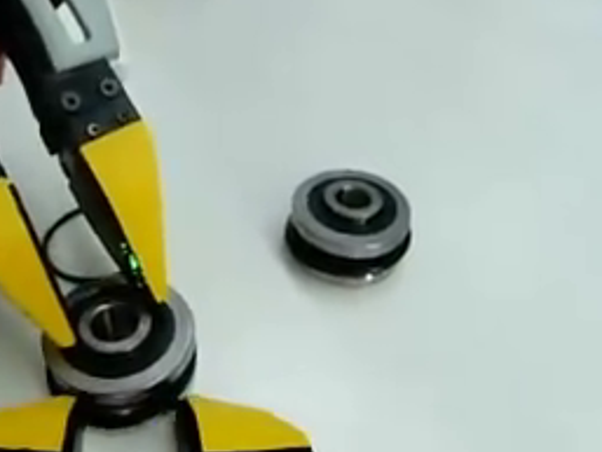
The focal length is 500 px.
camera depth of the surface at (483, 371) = 15 centimetres.
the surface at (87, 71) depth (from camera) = 12 centimetres.
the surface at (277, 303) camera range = 16 centimetres.
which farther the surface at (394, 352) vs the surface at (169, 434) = The surface at (394, 352).
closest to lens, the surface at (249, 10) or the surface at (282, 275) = The surface at (282, 275).
